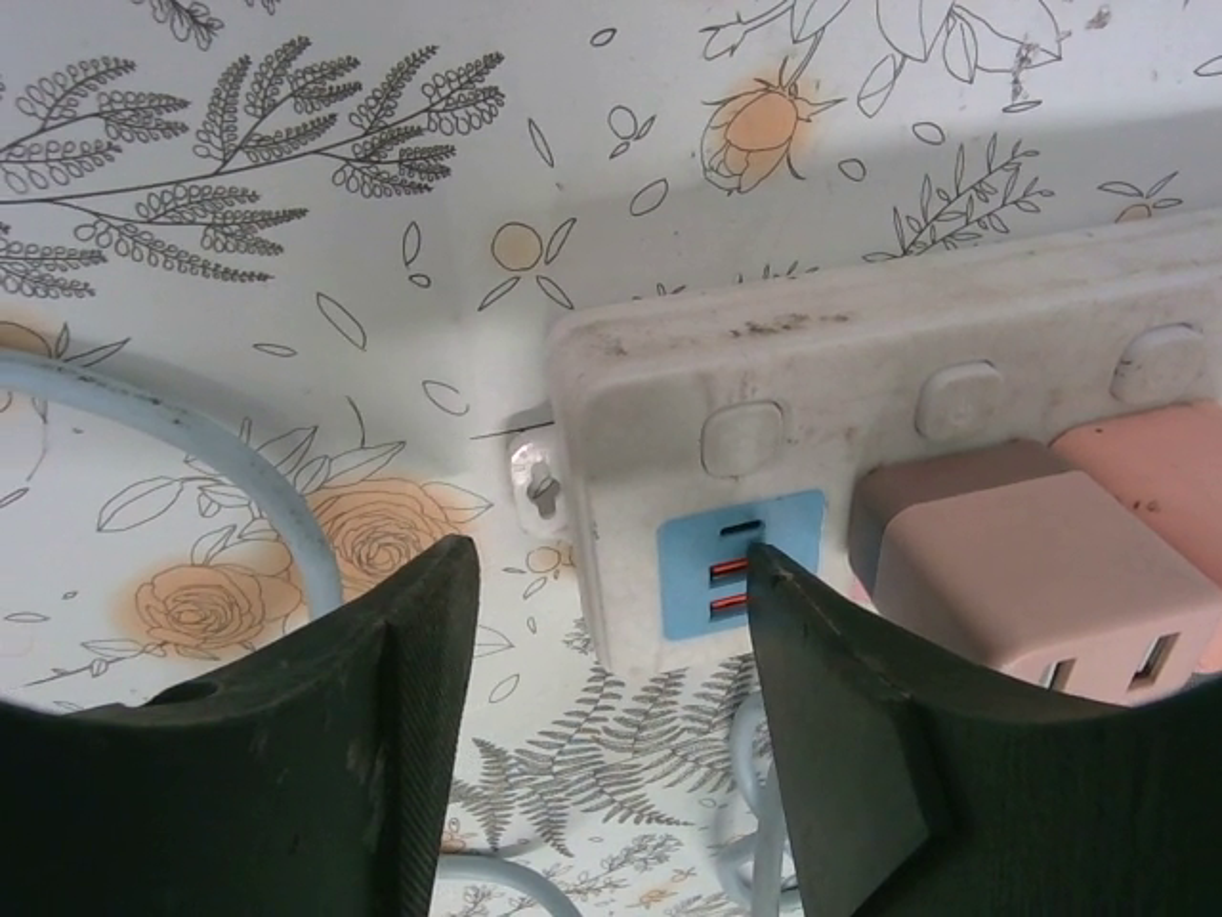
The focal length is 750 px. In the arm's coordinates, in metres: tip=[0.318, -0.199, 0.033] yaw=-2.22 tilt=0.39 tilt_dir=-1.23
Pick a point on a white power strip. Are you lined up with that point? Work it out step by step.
White power strip: pixel (732, 400)
Spot straight below the gripper: (609, 554)
Error right in the picture ≈ 0.020 m
Error up in the picture ≈ 0.035 m
Picture right, in the arm's axes = (cos(yaw), sin(yaw)) = (cos(-2.22), sin(-2.22)) = (-0.605, -0.797)
Picture up, in the arm's axes = (-sin(yaw), cos(yaw)) = (0.797, -0.605)
Move = error right * picture right + error up * picture up = 0.020 * (-0.605, -0.797) + 0.035 * (0.797, -0.605) = (0.016, -0.037) m
Goal = tip + move = (0.318, -0.199) + (0.016, -0.037) = (0.334, -0.236) m
Distance to move = sqrt(0.016^2 + (-0.037)^2) = 0.040 m
Lined up (within 0.02 m)? 0.040 >= 0.02, so no
